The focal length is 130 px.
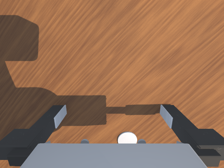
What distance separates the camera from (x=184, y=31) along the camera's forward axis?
12.2 centimetres

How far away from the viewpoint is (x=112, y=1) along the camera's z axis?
115 millimetres

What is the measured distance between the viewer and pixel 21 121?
15.1 cm

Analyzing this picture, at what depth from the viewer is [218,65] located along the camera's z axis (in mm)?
132

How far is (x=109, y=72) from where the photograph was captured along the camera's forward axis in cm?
13.4

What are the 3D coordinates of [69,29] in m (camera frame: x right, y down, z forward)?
(-0.041, -0.053, 0.122)

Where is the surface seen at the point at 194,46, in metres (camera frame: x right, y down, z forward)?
(0.083, -0.038, 0.126)

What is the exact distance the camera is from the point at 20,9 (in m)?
0.12

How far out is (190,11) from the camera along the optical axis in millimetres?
117

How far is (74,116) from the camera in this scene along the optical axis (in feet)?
0.49

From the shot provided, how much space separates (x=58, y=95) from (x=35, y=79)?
29 millimetres

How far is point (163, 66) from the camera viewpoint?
0.13 meters

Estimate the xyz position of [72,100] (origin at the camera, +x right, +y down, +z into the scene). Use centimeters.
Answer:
(-4.5, 1.9, 14.3)
